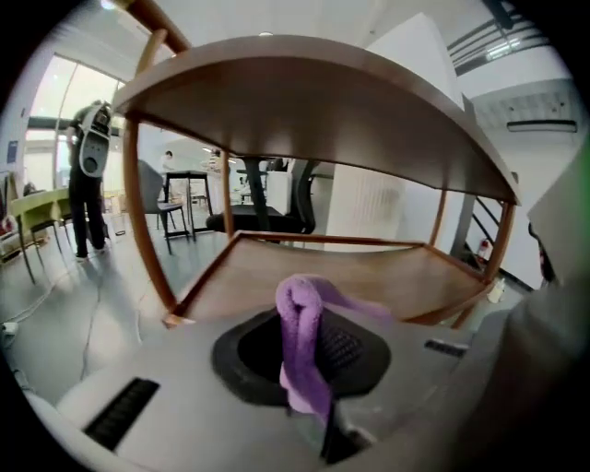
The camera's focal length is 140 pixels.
Pick the farther one: the spot at 226,193 or the spot at 305,191.
The spot at 305,191

How far away does the spot at 302,227 sit from the point where this was shot?
Roughly 68.6 cm

